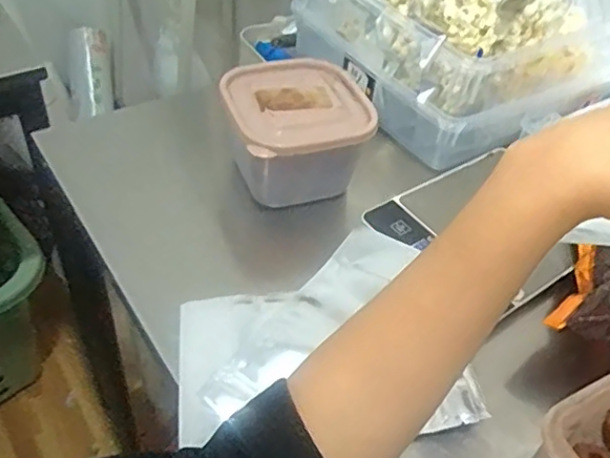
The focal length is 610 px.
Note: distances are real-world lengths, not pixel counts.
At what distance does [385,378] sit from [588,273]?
0.270 m

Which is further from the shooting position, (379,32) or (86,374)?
(86,374)

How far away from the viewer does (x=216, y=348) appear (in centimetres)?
44.3

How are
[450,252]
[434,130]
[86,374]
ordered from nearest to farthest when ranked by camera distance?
1. [450,252]
2. [434,130]
3. [86,374]

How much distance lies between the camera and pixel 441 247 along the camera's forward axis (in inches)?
11.13

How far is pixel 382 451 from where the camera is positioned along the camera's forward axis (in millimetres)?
301

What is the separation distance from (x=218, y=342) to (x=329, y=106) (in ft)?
0.741

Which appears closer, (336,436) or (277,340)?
(336,436)

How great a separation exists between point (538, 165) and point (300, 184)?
12.80 inches

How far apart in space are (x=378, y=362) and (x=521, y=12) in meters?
0.388

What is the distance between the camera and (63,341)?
118.5 cm

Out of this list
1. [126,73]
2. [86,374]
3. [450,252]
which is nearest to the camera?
[450,252]

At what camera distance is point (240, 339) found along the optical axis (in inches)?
17.50

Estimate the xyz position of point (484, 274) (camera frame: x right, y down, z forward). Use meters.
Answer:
(0.077, 0.020, 0.263)

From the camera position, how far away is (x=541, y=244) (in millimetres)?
258

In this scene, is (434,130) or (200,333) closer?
(200,333)

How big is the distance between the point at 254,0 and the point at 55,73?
526 millimetres

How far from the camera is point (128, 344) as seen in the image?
1.189 m

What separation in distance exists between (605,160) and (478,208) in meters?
0.054

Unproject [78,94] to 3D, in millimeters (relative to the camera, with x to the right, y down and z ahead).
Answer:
(-479, -285, 1296)

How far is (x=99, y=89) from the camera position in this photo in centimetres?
130.7

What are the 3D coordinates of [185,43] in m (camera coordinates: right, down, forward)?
(-0.235, -0.365, 1.207)

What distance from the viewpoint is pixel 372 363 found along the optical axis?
0.291m
